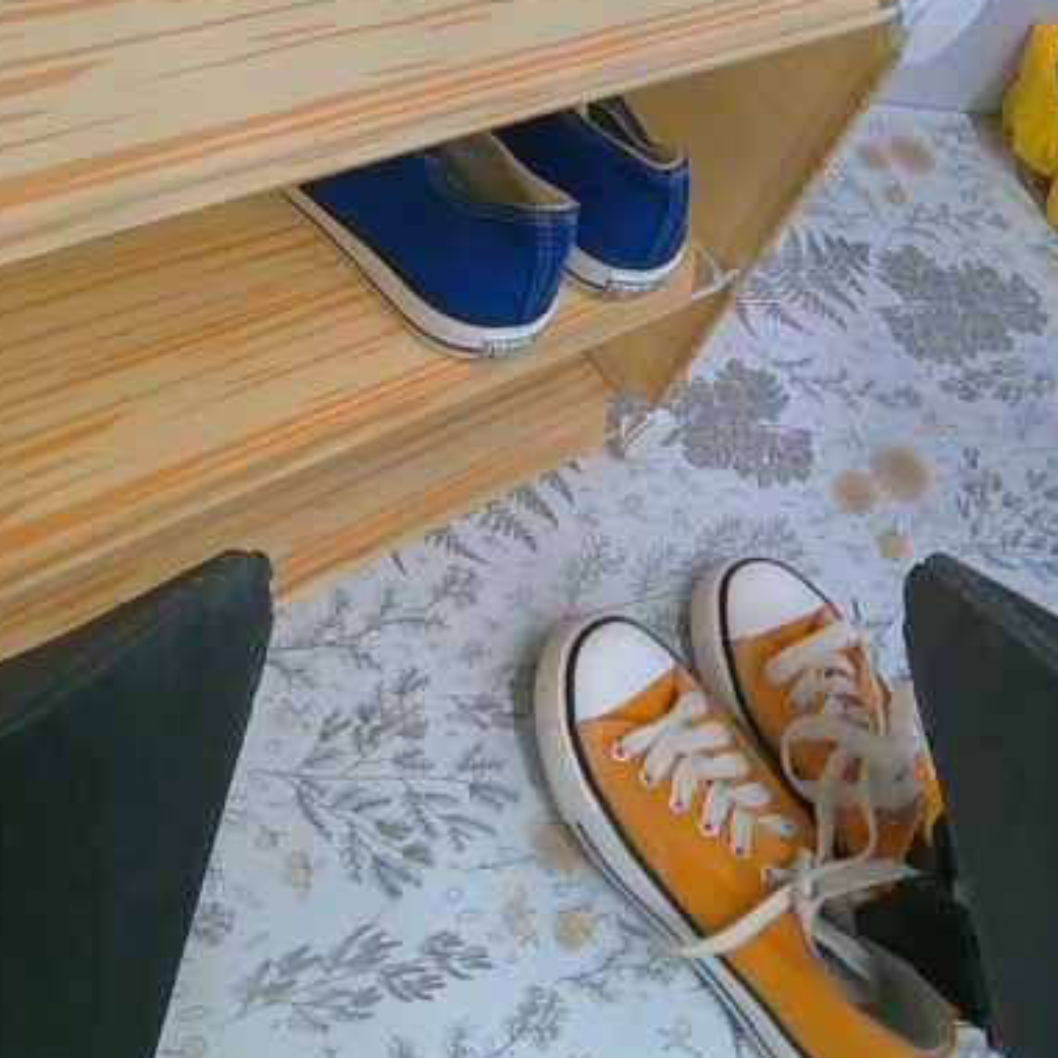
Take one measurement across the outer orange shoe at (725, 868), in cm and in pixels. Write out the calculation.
Real span ≈ 8.1 cm
Edges: (660, 925), (798, 805)
Span in the image = √((798 - 660)² + (925 - 805)²) = 183 px
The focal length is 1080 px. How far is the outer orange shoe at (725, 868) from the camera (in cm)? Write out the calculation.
Distance from the camera = focal length × real span / span in the image = 1080 × 8.1 / 183 = 47.8 cm
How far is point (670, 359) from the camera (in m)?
0.56
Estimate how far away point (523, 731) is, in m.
0.53
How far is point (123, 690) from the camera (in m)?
0.11
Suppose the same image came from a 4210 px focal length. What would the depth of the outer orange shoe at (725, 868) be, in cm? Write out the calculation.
Distance from the camera = focal length × real span / span in the image = 4210 × 8.1 / 183 = 186.3 cm
